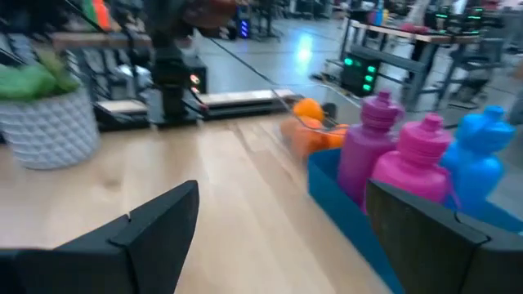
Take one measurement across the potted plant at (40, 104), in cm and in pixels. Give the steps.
Physical size ≈ 17.5 cm
Edge pixels: (26, 65), (64, 166)
Size in pixels = √((64 − 26)² + (166 − 65)²) = 108 px
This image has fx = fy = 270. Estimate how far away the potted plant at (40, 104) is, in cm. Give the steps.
Distance = focal length × physical size / size in pixels = 270 × 17.5 / 108 = 43.8 cm
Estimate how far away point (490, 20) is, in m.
3.000
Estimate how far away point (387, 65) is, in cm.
360.3
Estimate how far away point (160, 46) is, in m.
0.547
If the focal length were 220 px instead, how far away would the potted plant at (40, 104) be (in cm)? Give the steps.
Distance = focal length × physical size / size in pixels = 220 × 17.5 / 108 = 35.6 cm
